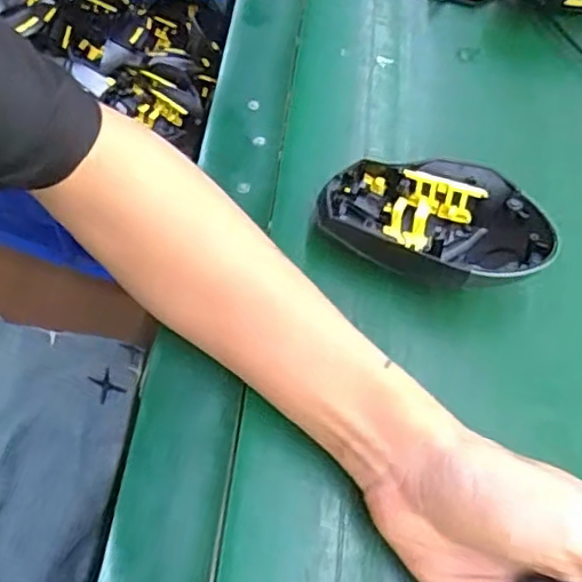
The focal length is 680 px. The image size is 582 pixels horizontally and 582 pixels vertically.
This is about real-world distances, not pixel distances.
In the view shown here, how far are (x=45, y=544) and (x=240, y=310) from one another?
8.04 inches

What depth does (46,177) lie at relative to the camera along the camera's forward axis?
0.338 meters

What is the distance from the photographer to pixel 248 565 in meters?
0.320

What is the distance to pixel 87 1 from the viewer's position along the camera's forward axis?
842 mm

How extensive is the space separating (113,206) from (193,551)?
163 millimetres

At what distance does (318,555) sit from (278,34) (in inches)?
13.58

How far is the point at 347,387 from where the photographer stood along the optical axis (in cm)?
30.6

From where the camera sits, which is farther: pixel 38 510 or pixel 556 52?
pixel 556 52

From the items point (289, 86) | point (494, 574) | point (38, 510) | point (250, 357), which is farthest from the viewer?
point (289, 86)

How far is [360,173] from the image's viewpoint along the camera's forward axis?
39.7 centimetres

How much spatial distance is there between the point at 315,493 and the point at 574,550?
116 millimetres

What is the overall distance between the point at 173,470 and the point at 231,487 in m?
0.028

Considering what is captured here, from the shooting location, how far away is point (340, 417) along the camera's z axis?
0.311 m

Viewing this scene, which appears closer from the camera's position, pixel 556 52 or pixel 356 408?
pixel 356 408

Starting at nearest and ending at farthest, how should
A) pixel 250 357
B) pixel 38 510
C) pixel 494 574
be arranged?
pixel 494 574
pixel 250 357
pixel 38 510

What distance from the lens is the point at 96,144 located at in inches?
13.07

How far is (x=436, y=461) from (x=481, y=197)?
15.9cm

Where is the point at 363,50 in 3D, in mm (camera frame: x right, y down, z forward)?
(51, -172, 477)

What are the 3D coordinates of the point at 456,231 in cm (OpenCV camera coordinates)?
(9.1, -3.5, 39.5)

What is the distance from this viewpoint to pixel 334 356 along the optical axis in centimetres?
31.0

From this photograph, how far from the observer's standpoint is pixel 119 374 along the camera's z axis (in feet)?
1.543

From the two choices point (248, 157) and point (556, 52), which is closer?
point (248, 157)

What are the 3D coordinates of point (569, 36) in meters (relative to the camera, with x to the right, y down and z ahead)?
(0.193, -0.180, 0.482)
